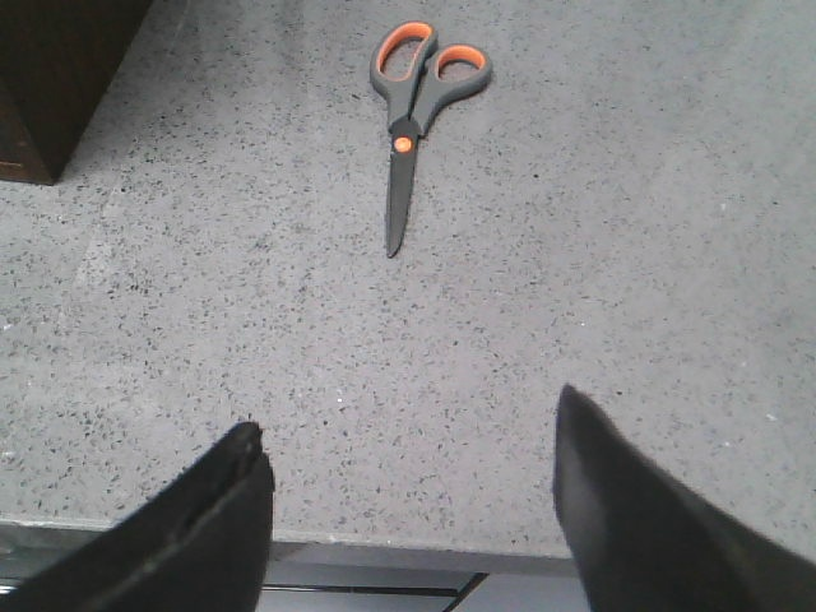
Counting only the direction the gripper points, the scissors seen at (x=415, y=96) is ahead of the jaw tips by 32.0 centimeters.
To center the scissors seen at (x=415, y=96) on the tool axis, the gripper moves 0.2 centimeters right and 4.7 centimeters up.
